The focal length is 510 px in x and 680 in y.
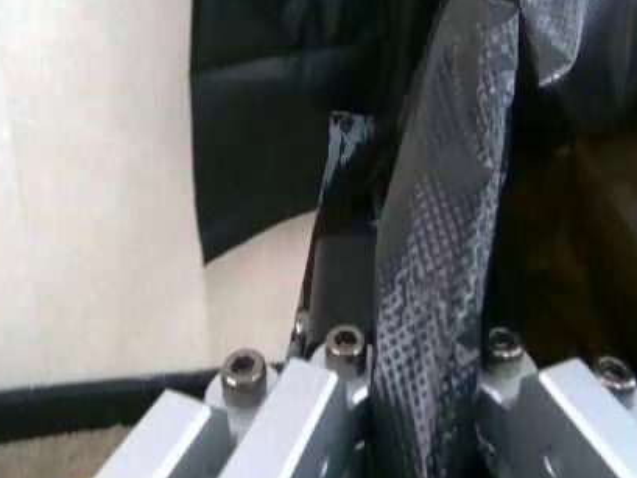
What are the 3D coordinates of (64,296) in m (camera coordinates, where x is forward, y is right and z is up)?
(0.461, -0.224, -0.038)

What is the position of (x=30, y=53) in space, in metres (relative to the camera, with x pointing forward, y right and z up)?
(0.367, -0.204, 0.099)

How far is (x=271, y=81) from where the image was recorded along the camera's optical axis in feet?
1.21

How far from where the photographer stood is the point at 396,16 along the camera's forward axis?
1.311 feet

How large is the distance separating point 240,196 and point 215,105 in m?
0.06

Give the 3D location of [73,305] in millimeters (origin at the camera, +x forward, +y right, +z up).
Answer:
(468, -219, -45)

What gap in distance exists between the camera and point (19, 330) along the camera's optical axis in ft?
1.53

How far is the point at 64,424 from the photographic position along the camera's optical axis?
516 millimetres

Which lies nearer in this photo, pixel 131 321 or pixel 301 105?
pixel 301 105

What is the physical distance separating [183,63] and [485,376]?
0.35 meters

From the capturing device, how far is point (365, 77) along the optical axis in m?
0.41

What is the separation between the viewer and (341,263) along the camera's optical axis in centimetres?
12.2

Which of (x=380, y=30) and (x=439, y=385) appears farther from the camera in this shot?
(x=380, y=30)

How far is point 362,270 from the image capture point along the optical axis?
0.12m

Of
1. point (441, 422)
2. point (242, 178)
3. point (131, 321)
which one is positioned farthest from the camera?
point (131, 321)

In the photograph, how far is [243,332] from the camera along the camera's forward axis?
52.9cm

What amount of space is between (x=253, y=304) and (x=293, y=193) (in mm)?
131

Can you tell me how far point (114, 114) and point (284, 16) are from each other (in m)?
0.15

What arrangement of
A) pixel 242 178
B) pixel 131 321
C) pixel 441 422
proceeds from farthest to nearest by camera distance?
pixel 131 321, pixel 242 178, pixel 441 422

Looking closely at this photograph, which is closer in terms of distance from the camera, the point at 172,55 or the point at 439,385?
the point at 439,385

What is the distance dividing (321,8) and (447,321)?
0.31 meters

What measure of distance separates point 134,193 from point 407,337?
385 millimetres

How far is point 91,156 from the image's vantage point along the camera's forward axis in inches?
16.16
